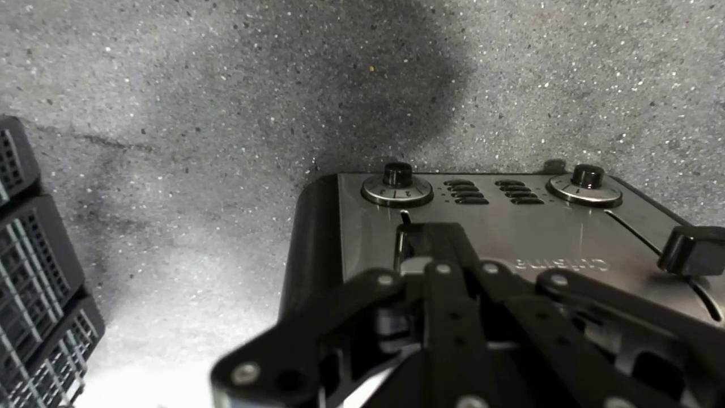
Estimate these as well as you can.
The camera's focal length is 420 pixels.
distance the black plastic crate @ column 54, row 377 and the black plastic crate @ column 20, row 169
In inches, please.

6.0

